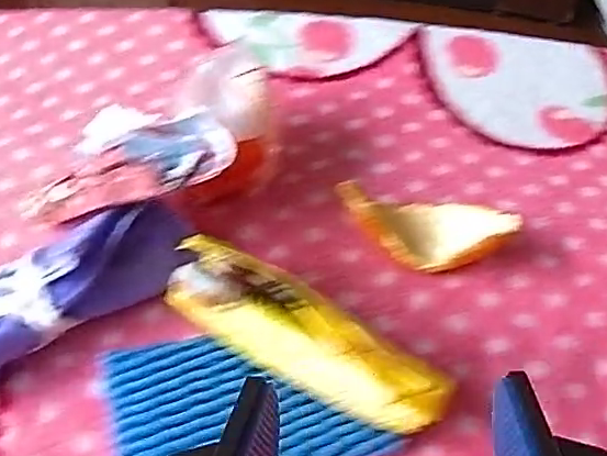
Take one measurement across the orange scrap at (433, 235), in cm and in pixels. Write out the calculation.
Actual size ≈ 5.9 cm
Endpoints: (351, 220), (500, 248)
Size in the image = √((500 - 351)² + (248 - 220)²) = 152 px
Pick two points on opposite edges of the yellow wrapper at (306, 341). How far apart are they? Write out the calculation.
Actual size ≈ 9.3 cm
Endpoints: (184, 266), (437, 422)
Size in the image = √((437 - 184)² + (422 - 266)²) = 297 px
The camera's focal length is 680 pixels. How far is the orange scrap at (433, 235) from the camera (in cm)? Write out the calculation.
Distance from the camera = focal length × actual size / size in the image = 680 × 5.9 / 152 = 26.4 cm
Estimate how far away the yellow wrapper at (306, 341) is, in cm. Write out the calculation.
Distance from the camera = focal length × actual size / size in the image = 680 × 9.3 / 297 = 21.3 cm
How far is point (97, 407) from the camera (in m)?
0.204
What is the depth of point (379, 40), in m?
0.366
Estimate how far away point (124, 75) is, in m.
0.325
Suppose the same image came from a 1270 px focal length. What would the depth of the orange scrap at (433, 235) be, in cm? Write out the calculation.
Distance from the camera = focal length × actual size / size in the image = 1270 × 5.9 / 152 = 49.3 cm
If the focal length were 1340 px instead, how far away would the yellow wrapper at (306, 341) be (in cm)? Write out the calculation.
Distance from the camera = focal length × actual size / size in the image = 1340 × 9.3 / 297 = 42.0 cm
